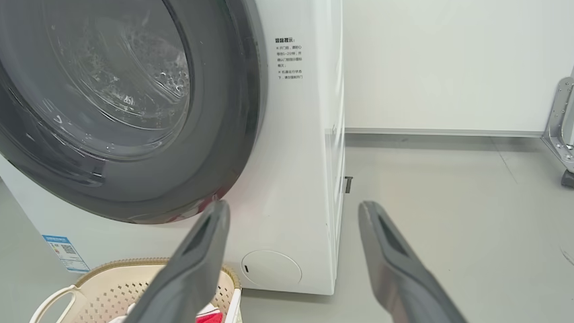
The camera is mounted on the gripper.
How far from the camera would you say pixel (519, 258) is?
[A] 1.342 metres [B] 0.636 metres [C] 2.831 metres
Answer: [B]
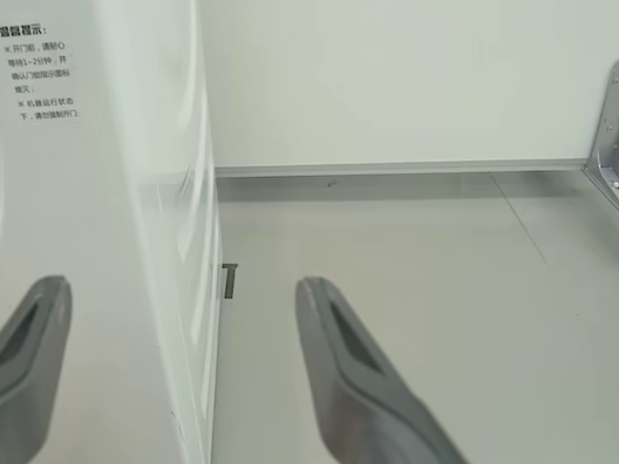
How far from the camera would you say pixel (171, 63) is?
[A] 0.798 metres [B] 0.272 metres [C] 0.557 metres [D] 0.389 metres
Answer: [D]
